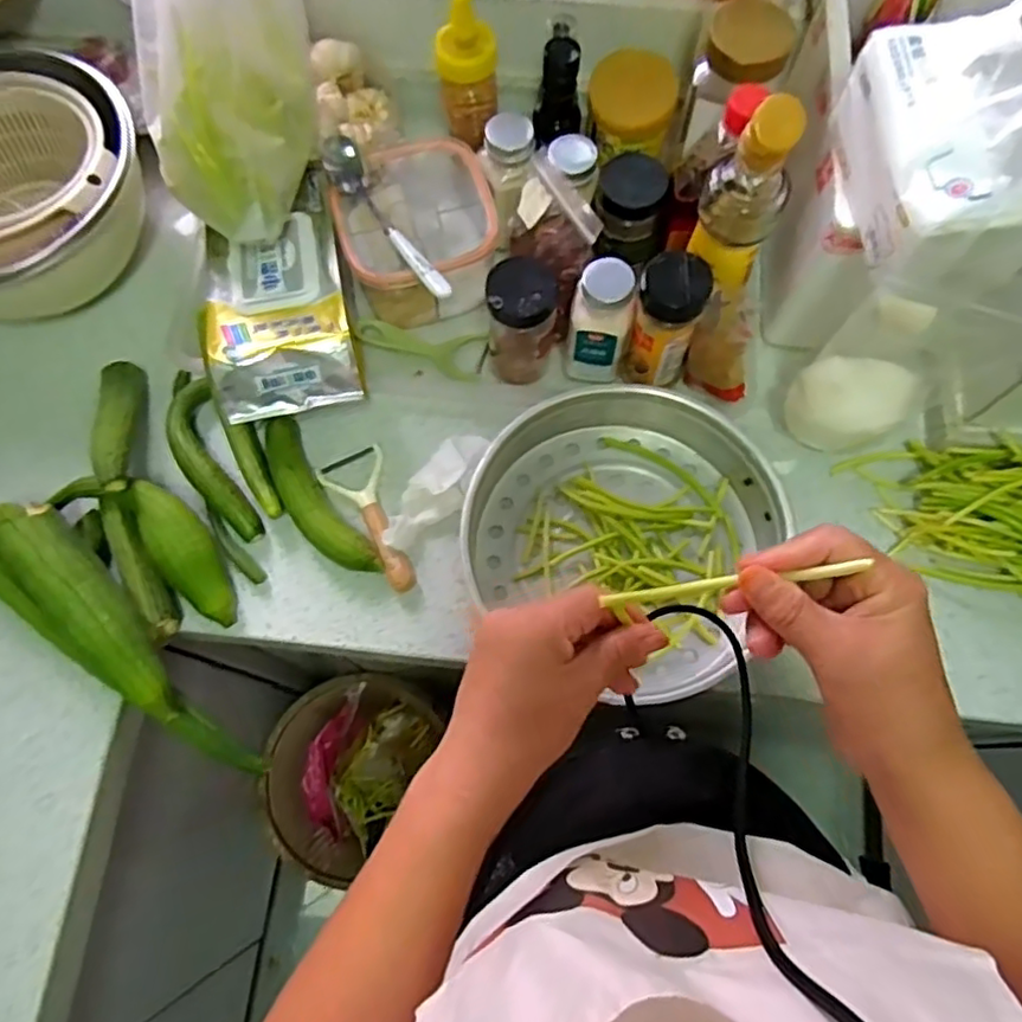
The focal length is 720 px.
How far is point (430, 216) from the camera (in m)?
0.617
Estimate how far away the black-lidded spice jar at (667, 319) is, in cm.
60.0
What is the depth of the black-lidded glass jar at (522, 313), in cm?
62.3
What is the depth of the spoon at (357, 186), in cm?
60.2
